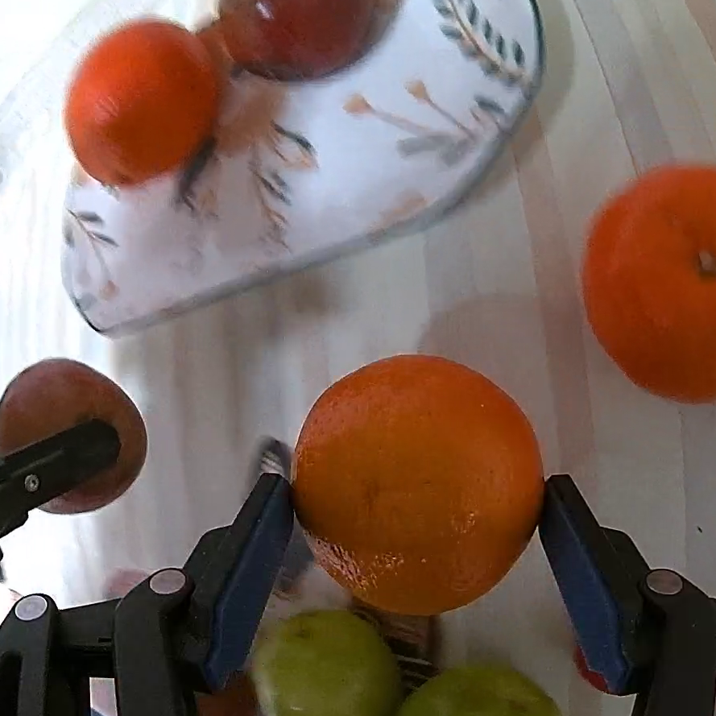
[request] Find the real distance, not the image one, between the orange at x=419, y=464 and the floral plate at x=316, y=170.
[reply] Approximately 5.4 in.
[request] Find the true width of the orange at x=419, y=464.
[reply] Roughly 2.3 in.
